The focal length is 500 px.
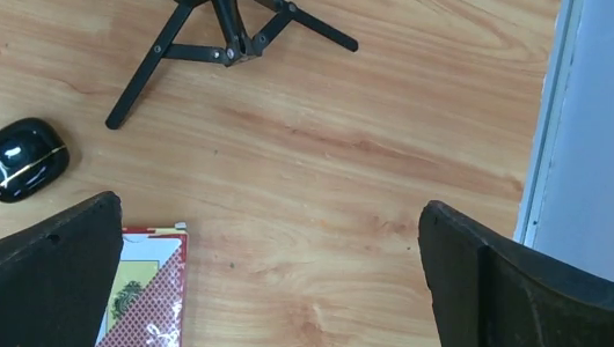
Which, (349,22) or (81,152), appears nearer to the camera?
(81,152)

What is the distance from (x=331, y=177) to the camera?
37.6 centimetres

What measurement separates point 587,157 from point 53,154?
419 mm

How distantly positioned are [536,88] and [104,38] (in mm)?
344

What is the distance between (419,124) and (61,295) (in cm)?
32.6

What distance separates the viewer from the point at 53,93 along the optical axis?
0.322 m

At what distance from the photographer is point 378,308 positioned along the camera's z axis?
393 millimetres

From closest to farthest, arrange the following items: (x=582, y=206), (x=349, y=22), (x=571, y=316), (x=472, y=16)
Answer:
(x=571, y=316)
(x=349, y=22)
(x=472, y=16)
(x=582, y=206)

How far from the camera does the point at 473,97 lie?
0.404 m

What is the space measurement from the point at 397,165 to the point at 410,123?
0.035 m

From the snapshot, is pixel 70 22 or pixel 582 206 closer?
pixel 70 22

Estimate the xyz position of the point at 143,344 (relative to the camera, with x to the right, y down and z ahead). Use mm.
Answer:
(-107, 112, 327)

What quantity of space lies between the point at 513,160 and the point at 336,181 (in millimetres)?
156

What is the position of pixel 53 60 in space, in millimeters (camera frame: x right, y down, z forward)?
(-169, -75, 320)

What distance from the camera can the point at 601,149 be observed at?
0.420 meters

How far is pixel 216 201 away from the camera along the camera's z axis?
0.355 m

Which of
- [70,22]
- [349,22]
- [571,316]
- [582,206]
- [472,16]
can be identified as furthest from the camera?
[582,206]

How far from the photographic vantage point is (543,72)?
421 millimetres

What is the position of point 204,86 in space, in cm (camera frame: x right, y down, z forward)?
(-7.3, -6.2, 34.7)

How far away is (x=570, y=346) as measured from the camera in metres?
0.071

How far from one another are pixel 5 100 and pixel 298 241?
0.730 ft

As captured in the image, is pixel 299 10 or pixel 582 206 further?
pixel 582 206

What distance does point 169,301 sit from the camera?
12.99 inches
